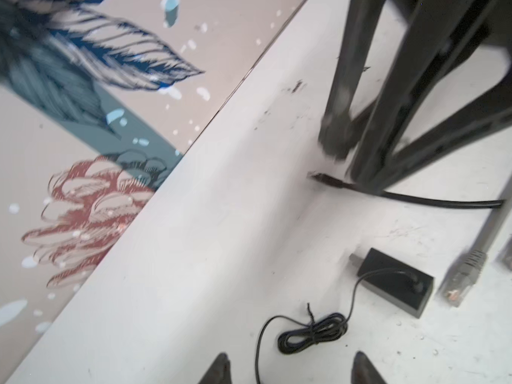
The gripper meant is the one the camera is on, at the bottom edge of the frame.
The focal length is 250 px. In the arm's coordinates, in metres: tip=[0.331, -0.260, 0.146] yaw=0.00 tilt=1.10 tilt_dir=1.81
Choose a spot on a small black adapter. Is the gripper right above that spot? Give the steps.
Small black adapter: pixel (406, 290)
Where the gripper would land: (360, 381)
Gap right in the image ~ 0.048 m
Gap up in the image ~ 0.050 m
Image right, in the arm's axes = (cos(yaw), sin(yaw)) = (cos(0.00), sin(0.00)) = (1.000, 0.000)
Image up, in the arm's axes = (-sin(yaw), cos(yaw)) = (0.000, 1.000)
Move = gap right * image right + gap up * image up = 0.048 * (1.000, 0.000) + 0.050 * (0.000, 1.000) = (0.048, 0.050) m
New position = tip + move = (0.331, -0.260) + (0.048, 0.050) = (0.379, -0.210) m
Distance to move = sqrt(0.048**2 + 0.050**2) = 0.069 m
Lined up (within 0.02 m)? 0.069 >= 0.02, so no
